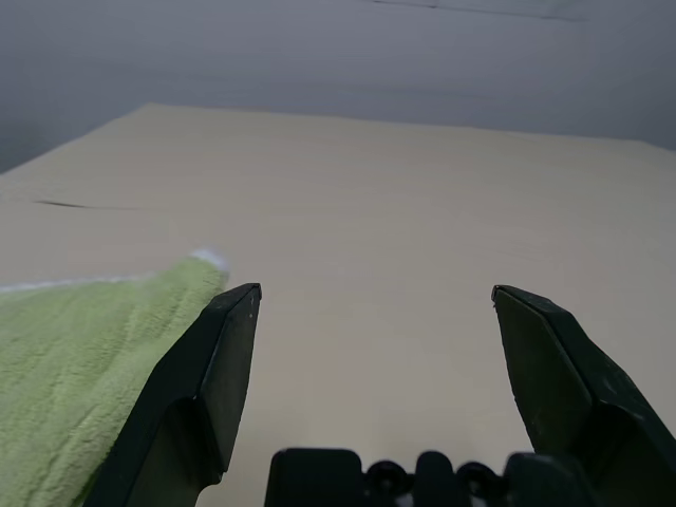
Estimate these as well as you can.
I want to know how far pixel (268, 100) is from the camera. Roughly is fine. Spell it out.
One hundred four centimetres.
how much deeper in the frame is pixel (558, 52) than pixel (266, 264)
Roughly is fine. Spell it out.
Sixty-five centimetres.
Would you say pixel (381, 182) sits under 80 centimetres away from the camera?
Yep.
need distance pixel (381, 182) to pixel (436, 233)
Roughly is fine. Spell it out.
Seventeen centimetres.
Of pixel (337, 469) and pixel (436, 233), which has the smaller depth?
Pixel (337, 469).
